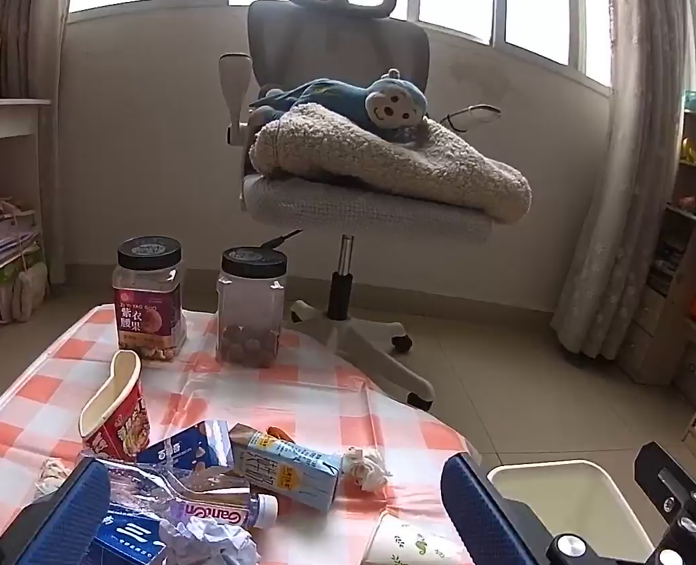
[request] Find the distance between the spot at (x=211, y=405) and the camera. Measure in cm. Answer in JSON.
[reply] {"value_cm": 48.2}
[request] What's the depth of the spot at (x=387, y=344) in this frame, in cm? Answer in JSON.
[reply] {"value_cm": 128.9}
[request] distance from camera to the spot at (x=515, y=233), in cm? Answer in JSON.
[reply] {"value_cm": 152.8}
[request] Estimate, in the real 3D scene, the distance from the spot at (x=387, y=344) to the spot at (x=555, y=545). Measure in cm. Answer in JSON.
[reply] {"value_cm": 123.7}
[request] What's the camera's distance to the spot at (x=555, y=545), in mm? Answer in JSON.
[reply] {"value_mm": 64}
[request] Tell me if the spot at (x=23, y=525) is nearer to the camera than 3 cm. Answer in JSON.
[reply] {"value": false}
